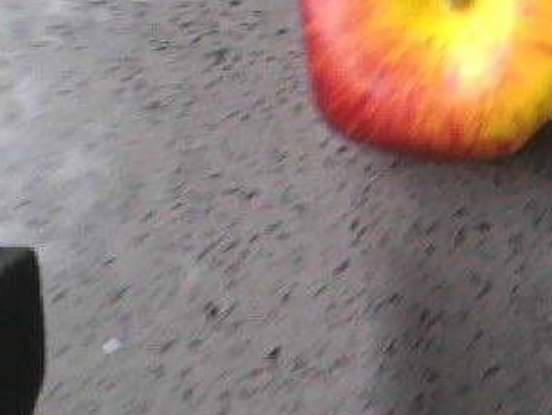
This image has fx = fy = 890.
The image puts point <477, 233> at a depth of 9.3 inches.
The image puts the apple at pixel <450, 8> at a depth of 7.1 inches.
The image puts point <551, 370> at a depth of 9.2 inches.
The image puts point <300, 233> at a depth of 9.4 inches.
